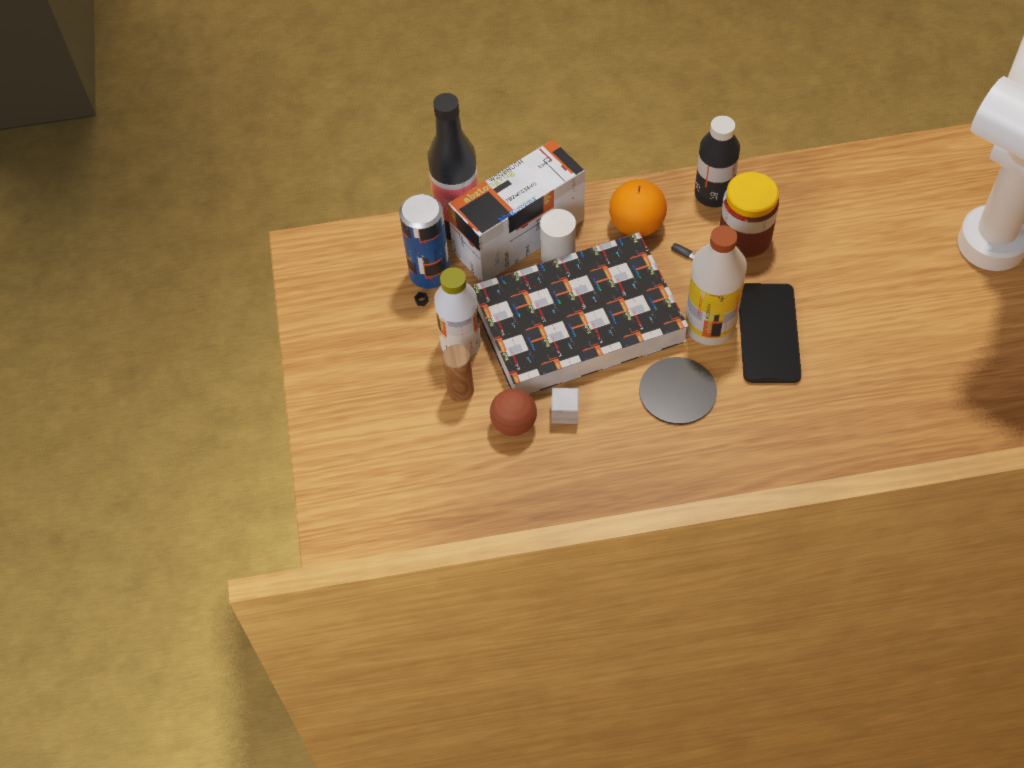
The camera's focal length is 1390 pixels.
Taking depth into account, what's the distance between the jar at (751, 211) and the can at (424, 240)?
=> ~1.3 ft
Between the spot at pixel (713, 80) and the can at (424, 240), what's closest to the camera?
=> the can at (424, 240)
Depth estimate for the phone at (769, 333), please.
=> ~5.7 ft
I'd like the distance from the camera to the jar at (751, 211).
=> ~5.6 ft
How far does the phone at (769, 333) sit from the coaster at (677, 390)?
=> ~0.5 ft
